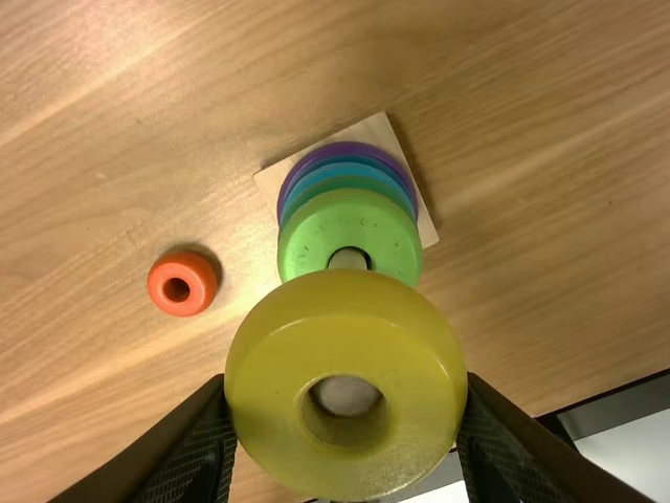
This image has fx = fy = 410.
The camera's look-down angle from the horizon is 71 deg.
